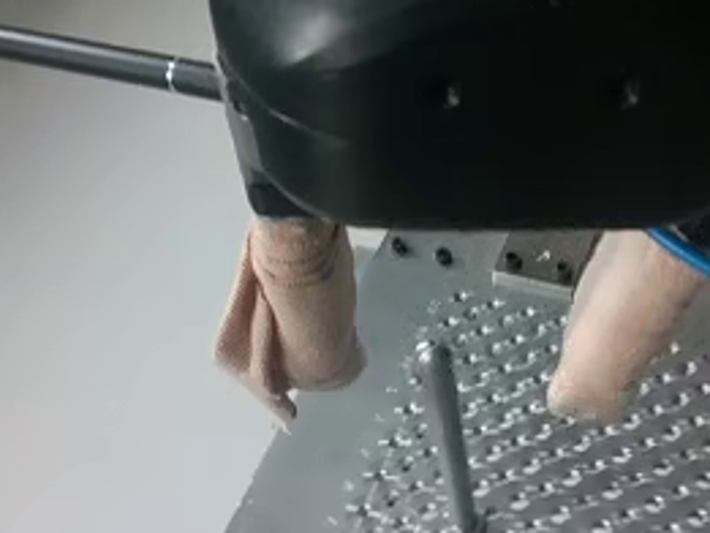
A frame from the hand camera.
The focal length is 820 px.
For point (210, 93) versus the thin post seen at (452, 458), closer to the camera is the thin post seen at (452, 458).
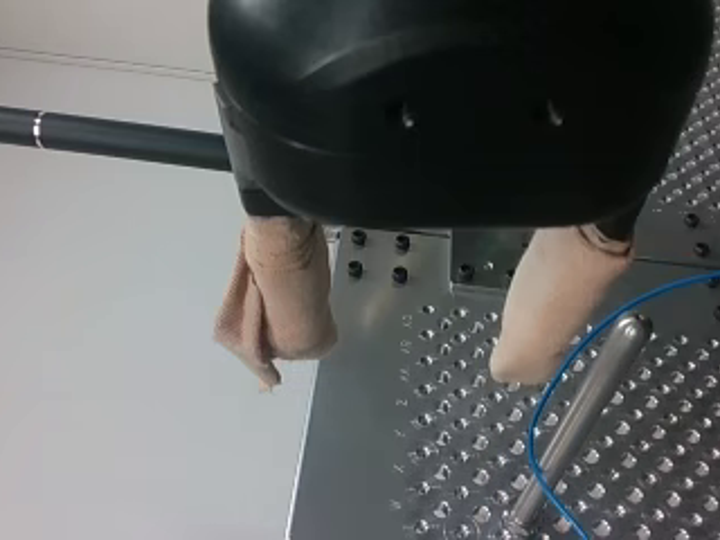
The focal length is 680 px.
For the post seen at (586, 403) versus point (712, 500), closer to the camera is the post seen at (586, 403).
